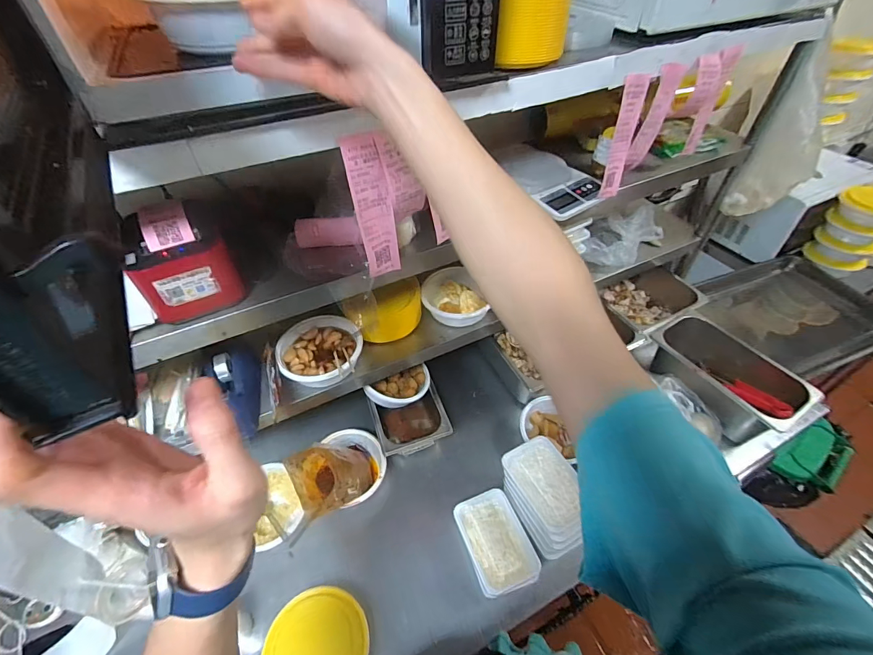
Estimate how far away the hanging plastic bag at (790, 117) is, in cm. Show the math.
Edges: (831, 19), (724, 215)
Actual size parallel to the image plane ≈ 49.2 cm
Size in the image = √((831 - 724)² + (215 - 19)²) = 223 px
Focal length ≈ 390 px
Depth = focal length × actual size / size in the image = 390 × 49.2 / 223 = 86.0 cm
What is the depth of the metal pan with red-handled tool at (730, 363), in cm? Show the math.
Edges: (654, 338), (792, 424)
Actual size parallel to the image plane ≈ 40.6 cm
Size in the image = √((792 - 654)² + (424 - 338)²) = 163 px
Depth = focal length × actual size / size in the image = 390 × 40.6 / 163 = 97.1 cm
